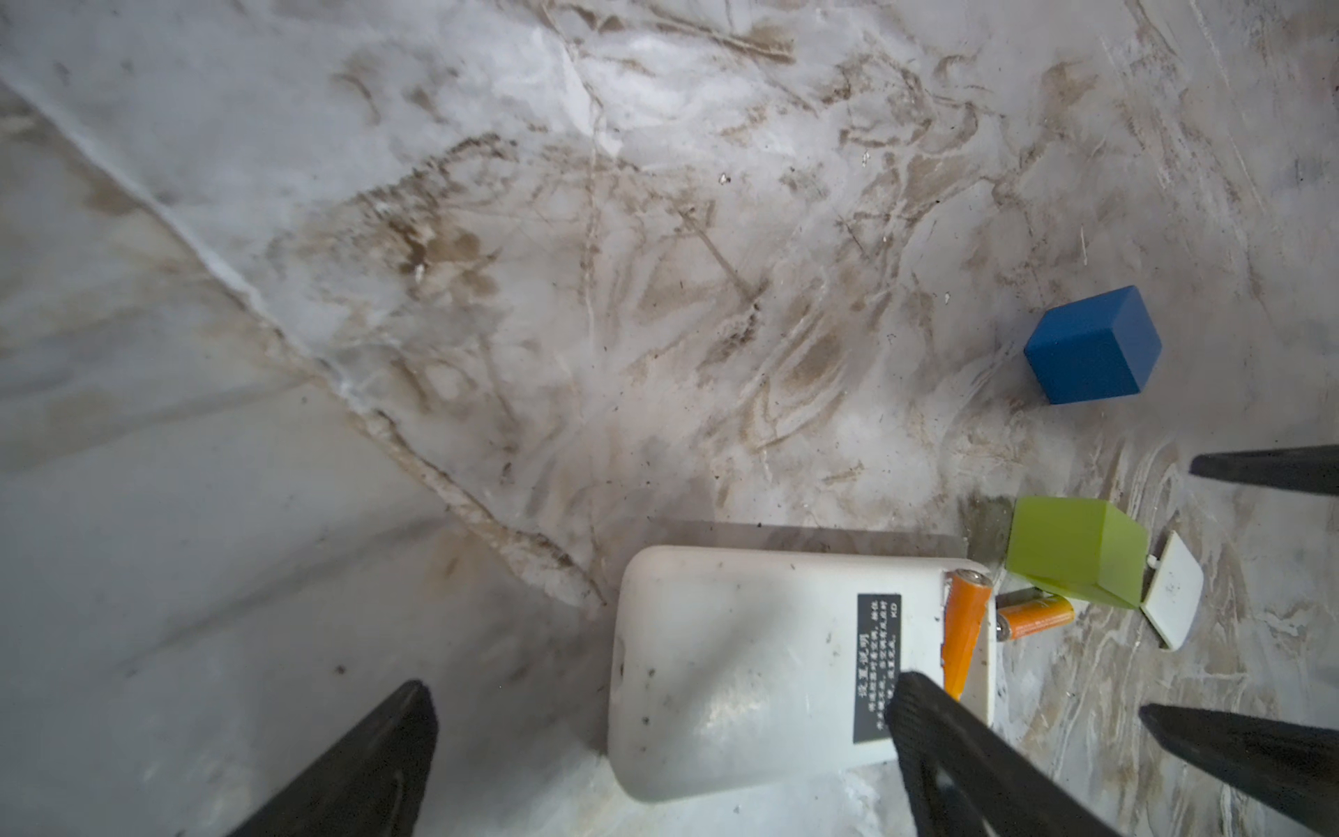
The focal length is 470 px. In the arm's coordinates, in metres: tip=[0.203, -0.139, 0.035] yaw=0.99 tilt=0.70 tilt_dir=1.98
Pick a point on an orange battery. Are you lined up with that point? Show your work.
Orange battery: pixel (969, 591)
Where the gripper would land if lowered straight down: (633, 689)
Error right in the image ≈ 0.107 m
Error up in the image ≈ 0.012 m
Image right, in the arm's axes = (cos(yaw), sin(yaw)) = (cos(0.99), sin(0.99)) = (0.549, 0.836)
Image up, in the arm's axes = (-sin(yaw), cos(yaw)) = (-0.836, 0.549)
Move = error right · image right + error up · image up = 0.107 · (0.549, 0.836) + 0.012 · (-0.836, 0.549) = (0.049, 0.096) m
Target = tip + move = (0.203, -0.139) + (0.049, 0.096) = (0.252, -0.043) m
Distance to move = √(0.049² + 0.096²) = 0.108 m
Lined up (within 0.02 m)? 0.108 ≥ 0.02, so no
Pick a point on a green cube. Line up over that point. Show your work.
Green cube: pixel (1076, 545)
Where the gripper would land if lowered straight down: (633, 689)
Error right in the image ≈ 0.169 m
Error up in the image ≈ 0.022 m
Image right, in the arm's axes = (cos(yaw), sin(yaw)) = (cos(0.99), sin(0.99)) = (0.549, 0.836)
Image up, in the arm's axes = (-sin(yaw), cos(yaw)) = (-0.836, 0.549)
Move = error right · image right + error up · image up = 0.169 · (0.549, 0.836) + 0.022 · (-0.836, 0.549) = (0.074, 0.153) m
Target = tip + move = (0.203, -0.139) + (0.074, 0.153) = (0.277, 0.014) m
Distance to move = √(0.074² + 0.153²) = 0.170 m
Already lined up (within 0.02 m)? 0.170 ≥ 0.02, so no
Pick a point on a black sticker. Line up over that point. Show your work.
Black sticker: pixel (881, 605)
Where the gripper would land if lowered straight down: (633, 689)
Error right in the image ≈ 0.076 m
Error up in the image ≈ 0.010 m
Image right, in the arm's axes = (cos(yaw), sin(yaw)) = (cos(0.99), sin(0.99)) = (0.549, 0.836)
Image up, in the arm's axes = (-sin(yaw), cos(yaw)) = (-0.836, 0.549)
Move = error right · image right + error up · image up = 0.076 · (0.549, 0.836) + 0.010 · (-0.836, 0.549) = (0.033, 0.069) m
Target = tip + move = (0.203, -0.139) + (0.033, 0.069) = (0.236, -0.070) m
Distance to move = √(0.033² + 0.069²) = 0.076 m
Already lined up (within 0.02 m)? 0.076 ≥ 0.02, so no
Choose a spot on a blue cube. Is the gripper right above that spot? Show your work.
Blue cube: pixel (1095, 347)
Where the gripper would land if lowered straight down: (633, 689)
Error right in the image ≈ 0.188 m
Error up in the image ≈ 0.092 m
Image right, in the arm's axes = (cos(yaw), sin(yaw)) = (cos(0.99), sin(0.99)) = (0.549, 0.836)
Image up, in the arm's axes = (-sin(yaw), cos(yaw)) = (-0.836, 0.549)
Move = error right · image right + error up · image up = 0.188 · (0.549, 0.836) + 0.092 · (-0.836, 0.549) = (0.026, 0.208) m
Target = tip + move = (0.203, -0.139) + (0.026, 0.208) = (0.229, 0.069) m
Distance to move = √(0.026² + 0.208²) = 0.210 m
Lined up (within 0.02 m)? 0.210 ≥ 0.02, so no
